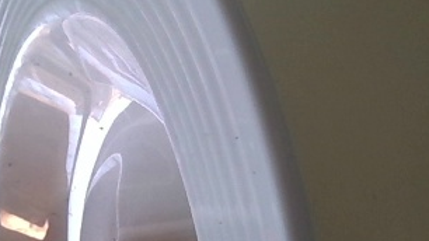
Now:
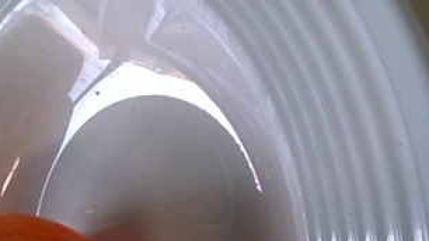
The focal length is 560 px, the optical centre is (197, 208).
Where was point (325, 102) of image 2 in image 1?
moved
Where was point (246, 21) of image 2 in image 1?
moved
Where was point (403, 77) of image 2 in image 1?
moved
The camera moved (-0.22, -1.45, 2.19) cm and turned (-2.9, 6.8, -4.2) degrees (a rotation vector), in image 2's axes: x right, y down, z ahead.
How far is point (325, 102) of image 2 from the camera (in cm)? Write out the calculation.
Match in image 1: it moved, so can't triangulate
Depth by eye ≈ 9.1 cm
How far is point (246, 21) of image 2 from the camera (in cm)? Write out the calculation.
Match in image 1: it moved, so can't triangulate
Depth by eye ≈ 10.6 cm
